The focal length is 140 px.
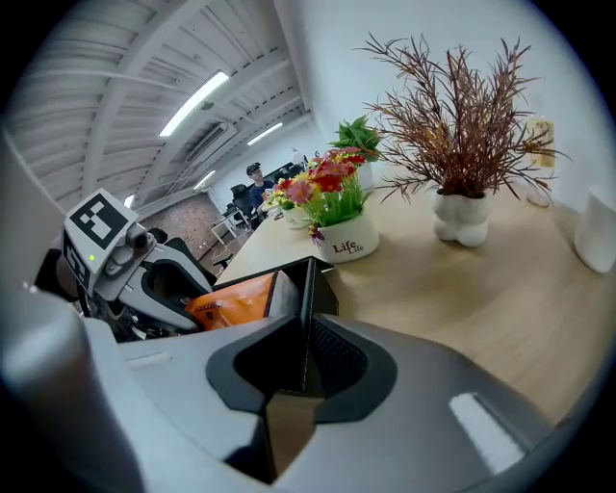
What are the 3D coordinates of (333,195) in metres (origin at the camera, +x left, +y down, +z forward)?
(-0.041, -0.078, 0.221)

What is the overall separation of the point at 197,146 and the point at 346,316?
4.614m

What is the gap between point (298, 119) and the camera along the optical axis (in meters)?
3.810

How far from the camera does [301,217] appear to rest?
50.0cm

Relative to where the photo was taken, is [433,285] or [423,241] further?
[423,241]

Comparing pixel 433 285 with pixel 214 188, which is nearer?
pixel 433 285

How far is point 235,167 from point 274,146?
1.504 m

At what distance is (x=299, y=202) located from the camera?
7.35 inches

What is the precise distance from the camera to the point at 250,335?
68 mm

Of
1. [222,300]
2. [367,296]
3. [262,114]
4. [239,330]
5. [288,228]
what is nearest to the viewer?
[239,330]

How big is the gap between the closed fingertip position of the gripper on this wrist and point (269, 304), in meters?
0.030

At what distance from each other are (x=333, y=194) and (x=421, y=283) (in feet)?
0.594

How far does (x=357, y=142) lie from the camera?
0.449 meters

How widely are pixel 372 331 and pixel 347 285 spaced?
6.06 inches

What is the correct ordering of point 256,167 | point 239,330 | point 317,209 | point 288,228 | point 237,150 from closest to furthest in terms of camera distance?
point 239,330 → point 317,209 → point 288,228 → point 256,167 → point 237,150

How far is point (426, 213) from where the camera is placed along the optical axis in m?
0.263

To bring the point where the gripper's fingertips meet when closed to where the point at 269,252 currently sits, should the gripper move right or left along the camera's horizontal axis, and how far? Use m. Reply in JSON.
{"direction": "left", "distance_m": 0.122}

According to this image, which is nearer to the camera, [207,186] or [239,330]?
[239,330]

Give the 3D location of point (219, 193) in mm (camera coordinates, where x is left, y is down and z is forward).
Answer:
(3189, -1897, 4649)

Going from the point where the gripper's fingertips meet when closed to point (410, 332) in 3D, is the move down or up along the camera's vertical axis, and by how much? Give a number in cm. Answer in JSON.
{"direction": "down", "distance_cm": 4.3}

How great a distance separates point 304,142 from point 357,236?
16.856 ft

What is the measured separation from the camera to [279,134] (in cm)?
398.1

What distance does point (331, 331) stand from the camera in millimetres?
80

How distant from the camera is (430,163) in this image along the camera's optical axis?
0.494 feet

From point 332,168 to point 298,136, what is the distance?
5.183 metres

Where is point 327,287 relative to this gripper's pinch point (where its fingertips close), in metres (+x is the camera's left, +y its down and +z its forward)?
(-0.032, -0.001, 0.067)

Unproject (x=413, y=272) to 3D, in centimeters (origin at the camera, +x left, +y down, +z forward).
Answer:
(-15.4, 3.9, 18.2)
